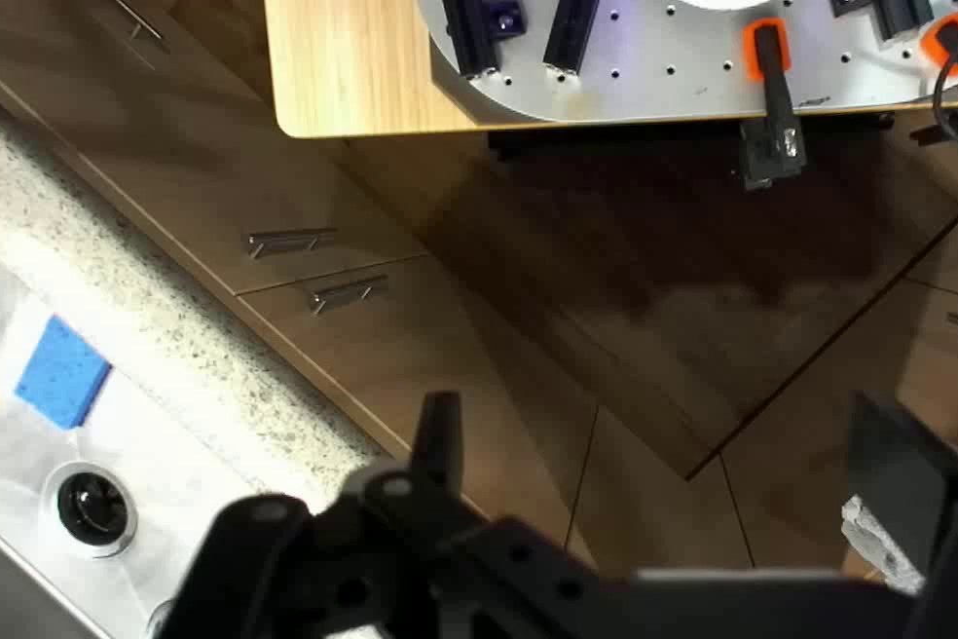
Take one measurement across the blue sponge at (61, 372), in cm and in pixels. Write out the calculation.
Physical size ~ 8.4 cm
Endpoints: (30, 357), (98, 391)
Size in pixels = sqrt((98 - 30)**2 + (391 - 357)**2) = 76 px
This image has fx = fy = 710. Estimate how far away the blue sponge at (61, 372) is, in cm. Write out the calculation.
Depth = focal length * physical size / size in pixels = 710 * 8.4 / 76 = 78.5 cm
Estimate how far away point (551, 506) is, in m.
0.731
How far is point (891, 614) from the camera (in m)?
0.089
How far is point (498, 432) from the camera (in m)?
0.796
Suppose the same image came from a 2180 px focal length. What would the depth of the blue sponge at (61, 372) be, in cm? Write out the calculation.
Depth = focal length * physical size / size in pixels = 2180 * 8.4 / 76 = 240.9 cm
